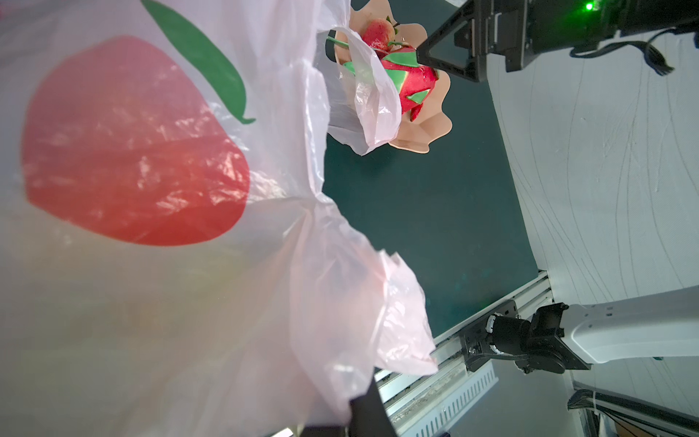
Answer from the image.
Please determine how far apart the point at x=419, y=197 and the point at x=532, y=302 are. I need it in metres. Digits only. 0.418
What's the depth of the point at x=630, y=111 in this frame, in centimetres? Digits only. 49.9
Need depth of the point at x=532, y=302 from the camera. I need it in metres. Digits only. 0.593
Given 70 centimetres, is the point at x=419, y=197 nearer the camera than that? Yes.
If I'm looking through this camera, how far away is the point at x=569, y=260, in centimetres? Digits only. 61.0
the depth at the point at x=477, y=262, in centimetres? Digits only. 50.7
